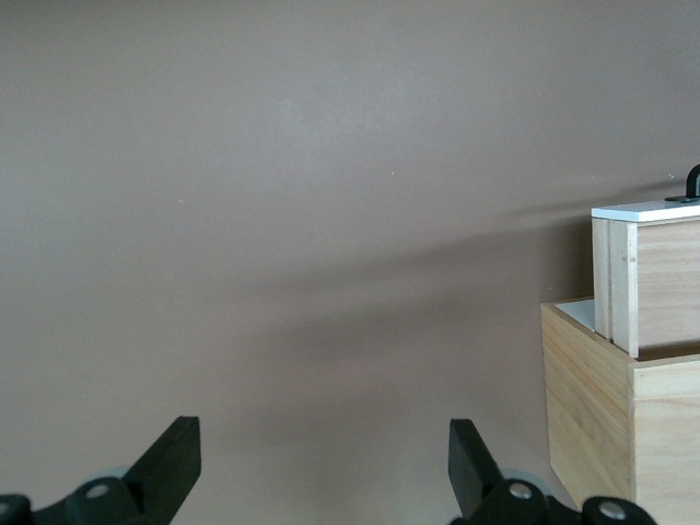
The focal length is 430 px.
What is the distance between the camera and the drawer located at x=656, y=280? 41.8 centimetres
What's the distance from my viewpoint to pixel x=566, y=319? 53.0 centimetres
From where this photo was taken, how far away is pixel x=490, y=419? 62.4 centimetres
